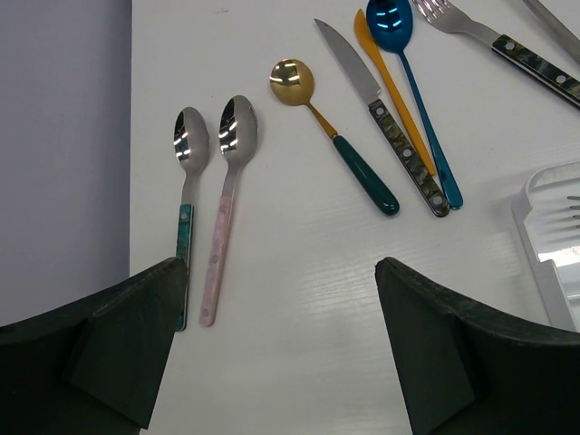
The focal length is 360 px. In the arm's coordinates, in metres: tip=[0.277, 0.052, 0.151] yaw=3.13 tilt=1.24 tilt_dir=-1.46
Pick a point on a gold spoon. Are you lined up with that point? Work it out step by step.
Gold spoon: at (291, 77)
Where the gripper would land if lowered straight down: (346, 299)
Error right in the picture ~ -0.035 m
Error up in the picture ~ 0.201 m
Picture right, in the arm's axes = (cos(yaw), sin(yaw)) = (cos(3.13), sin(3.13)) = (-1.000, 0.012)
Picture up, in the arm's axes = (-sin(yaw), cos(yaw)) = (-0.012, -1.000)
Move = error right * picture right + error up * picture up = -0.035 * (-1.000, 0.012) + 0.201 * (-0.012, -1.000) = (0.033, -0.201) m
Target = tip + move = (0.277, 0.052) + (0.033, -0.201) = (0.310, -0.149) m
Distance to move = sqrt(0.033**2 + (-0.201)**2) = 0.204 m
Lined up (within 0.02 m)? 0.204 >= 0.02, so no
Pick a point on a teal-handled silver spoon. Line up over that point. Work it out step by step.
Teal-handled silver spoon: at (190, 133)
Where the gripper would land if lowered straight down: (346, 299)
Error right in the picture ~ -0.135 m
Error up in the picture ~ 0.158 m
Picture right, in the arm's axes = (cos(yaw), sin(yaw)) = (cos(3.13), sin(3.13)) = (-1.000, 0.012)
Picture up, in the arm's axes = (-sin(yaw), cos(yaw)) = (-0.012, -1.000)
Move = error right * picture right + error up * picture up = -0.135 * (-1.000, 0.012) + 0.158 * (-0.012, -1.000) = (0.133, -0.160) m
Target = tip + move = (0.277, 0.052) + (0.133, -0.160) = (0.410, -0.108) m
Distance to move = sqrt(0.133**2 + (-0.160)**2) = 0.208 m
Lined up before the move (within 0.02 m)? 0.208 >= 0.02, so no
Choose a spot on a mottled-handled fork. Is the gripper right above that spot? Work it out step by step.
Mottled-handled fork: at (448, 18)
Where the gripper would land if lowered straight down: (346, 299)
Error right in the picture ~ 0.106 m
Error up in the picture ~ 0.239 m
Picture right, in the arm's axes = (cos(yaw), sin(yaw)) = (cos(3.13), sin(3.13)) = (-1.000, 0.012)
Picture up, in the arm's axes = (-sin(yaw), cos(yaw)) = (-0.012, -1.000)
Move = error right * picture right + error up * picture up = 0.106 * (-1.000, 0.012) + 0.239 * (-0.012, -1.000) = (-0.109, -0.238) m
Target = tip + move = (0.277, 0.052) + (-0.109, -0.238) = (0.168, -0.186) m
Distance to move = sqrt((-0.109)**2 + (-0.238)**2) = 0.262 m
Lined up (within 0.02 m)? 0.262 >= 0.02, so no
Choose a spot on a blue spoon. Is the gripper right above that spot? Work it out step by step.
Blue spoon: at (390, 17)
Where the gripper would land if lowered straight down: (346, 299)
Error right in the picture ~ 0.057 m
Error up in the picture ~ 0.239 m
Picture right, in the arm's axes = (cos(yaw), sin(yaw)) = (cos(3.13), sin(3.13)) = (-1.000, 0.012)
Picture up, in the arm's axes = (-sin(yaw), cos(yaw)) = (-0.012, -1.000)
Move = error right * picture right + error up * picture up = 0.057 * (-1.000, 0.012) + 0.239 * (-0.012, -1.000) = (-0.060, -0.238) m
Target = tip + move = (0.277, 0.052) + (-0.060, -0.238) = (0.217, -0.186) m
Distance to move = sqrt((-0.060)**2 + (-0.238)**2) = 0.245 m
Lined up (within 0.02 m)? 0.245 >= 0.02, so no
